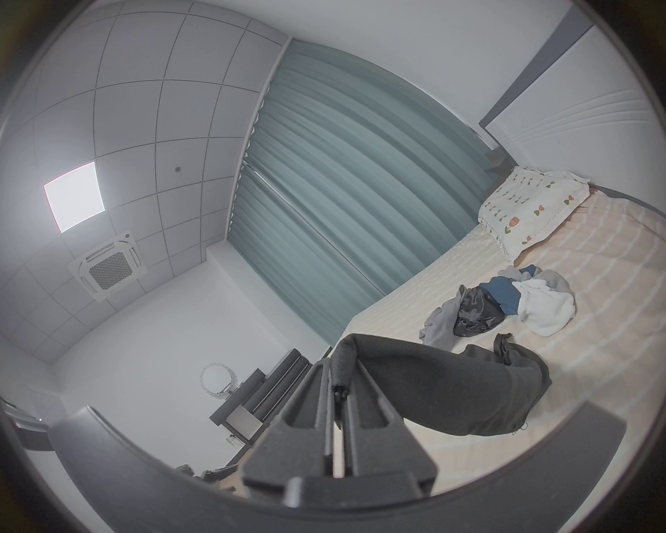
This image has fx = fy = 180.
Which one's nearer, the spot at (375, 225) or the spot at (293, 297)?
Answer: The spot at (375, 225).
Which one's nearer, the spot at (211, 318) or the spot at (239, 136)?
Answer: The spot at (239, 136).
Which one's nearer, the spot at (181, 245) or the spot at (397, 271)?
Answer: The spot at (397, 271).
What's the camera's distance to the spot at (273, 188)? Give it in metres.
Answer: 2.09 meters.
